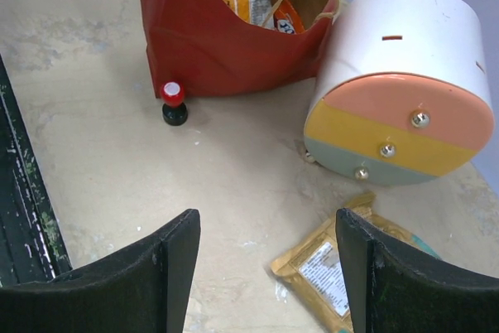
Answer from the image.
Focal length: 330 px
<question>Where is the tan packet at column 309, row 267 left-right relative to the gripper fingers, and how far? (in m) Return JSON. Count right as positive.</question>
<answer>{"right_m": 0.057}</answer>
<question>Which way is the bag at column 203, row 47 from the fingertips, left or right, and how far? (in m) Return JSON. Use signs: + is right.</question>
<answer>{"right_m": -0.087}</answer>
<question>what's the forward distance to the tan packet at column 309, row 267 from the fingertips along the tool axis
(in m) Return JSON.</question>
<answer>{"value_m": 0.111}</answer>
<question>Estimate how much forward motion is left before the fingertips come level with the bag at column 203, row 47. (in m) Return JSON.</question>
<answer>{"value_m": 0.321}</answer>
